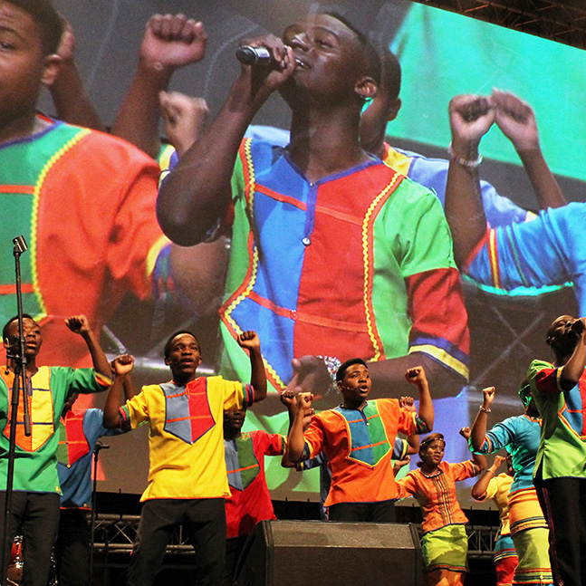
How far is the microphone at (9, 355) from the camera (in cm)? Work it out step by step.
Opposite edges: (6, 336), (10, 373)
True size across the line of sight ≈ 17.0 cm
Size in pixels = sqrt((10 - 6)^2 + (373 - 336)^2) = 37 px
Focal length ≈ 970 px
Distance = focal length * true size / size in pixels = 970 * 17.0 / 37 = 445.7 cm
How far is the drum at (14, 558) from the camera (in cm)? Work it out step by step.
Opposite edges: (20, 536), (15, 585)
True size across the line of sight ≈ 31.8 cm
Size in pixels = sqrt((20 - 15)^2 + (585 - 536)^2) = 49 px
Distance = focal length * true size / size in pixels = 970 * 31.8 / 49 = 629.5 cm
